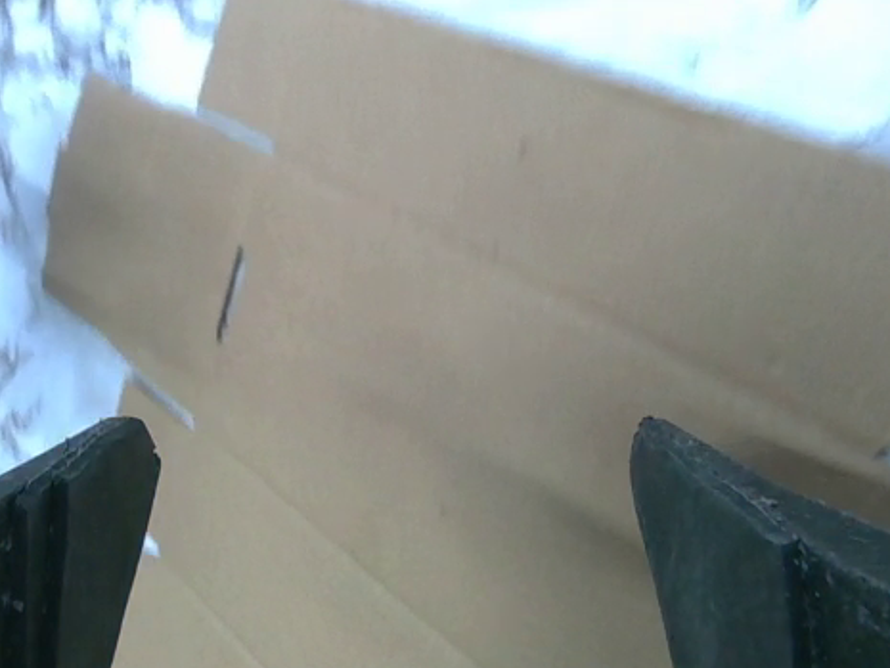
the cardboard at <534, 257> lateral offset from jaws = 3.2 cm right
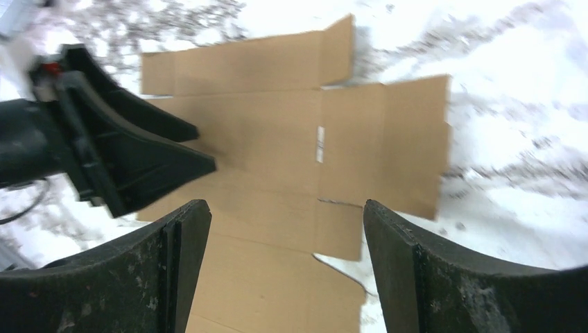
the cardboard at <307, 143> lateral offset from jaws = 1.5 cm right
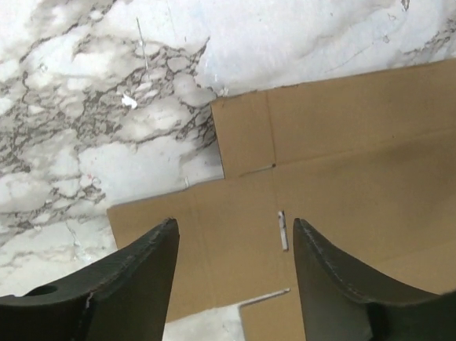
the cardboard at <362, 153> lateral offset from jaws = 8.5 cm right
